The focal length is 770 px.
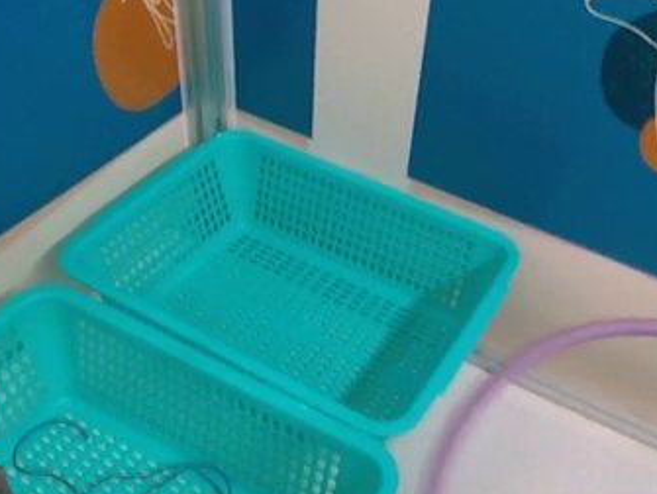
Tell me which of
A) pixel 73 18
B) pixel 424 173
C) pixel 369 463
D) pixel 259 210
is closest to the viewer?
pixel 369 463

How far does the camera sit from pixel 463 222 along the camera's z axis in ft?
2.403

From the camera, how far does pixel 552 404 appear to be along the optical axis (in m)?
0.709

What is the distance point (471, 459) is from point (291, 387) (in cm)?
18.7

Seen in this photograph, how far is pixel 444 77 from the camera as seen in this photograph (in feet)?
2.193

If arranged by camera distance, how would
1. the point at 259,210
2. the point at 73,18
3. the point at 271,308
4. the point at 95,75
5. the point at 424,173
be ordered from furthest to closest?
the point at 259,210
the point at 271,308
the point at 424,173
the point at 95,75
the point at 73,18

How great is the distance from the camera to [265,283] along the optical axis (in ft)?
2.666

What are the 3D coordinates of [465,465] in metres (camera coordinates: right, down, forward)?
(0.118, 0.187, 0.663)

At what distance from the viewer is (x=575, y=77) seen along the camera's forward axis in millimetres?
600

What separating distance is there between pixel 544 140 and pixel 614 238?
0.356 ft

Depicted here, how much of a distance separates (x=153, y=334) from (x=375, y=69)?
1.002 feet

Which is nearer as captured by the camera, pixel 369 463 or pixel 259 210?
pixel 369 463

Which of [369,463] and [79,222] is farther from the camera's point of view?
[79,222]

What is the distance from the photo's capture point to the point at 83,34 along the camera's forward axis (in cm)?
66.0

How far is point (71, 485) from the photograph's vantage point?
632 millimetres

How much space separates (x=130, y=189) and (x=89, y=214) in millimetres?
54

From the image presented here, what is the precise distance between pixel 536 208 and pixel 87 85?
41.4 centimetres

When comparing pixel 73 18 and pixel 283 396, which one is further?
pixel 73 18

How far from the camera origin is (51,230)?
720 mm

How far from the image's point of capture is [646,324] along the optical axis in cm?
69.5

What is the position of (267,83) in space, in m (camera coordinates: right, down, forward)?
(-0.061, -0.168, 0.790)

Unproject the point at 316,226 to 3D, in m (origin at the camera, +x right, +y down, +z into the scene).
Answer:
(-0.012, -0.023, 0.832)

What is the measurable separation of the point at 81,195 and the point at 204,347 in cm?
22.0
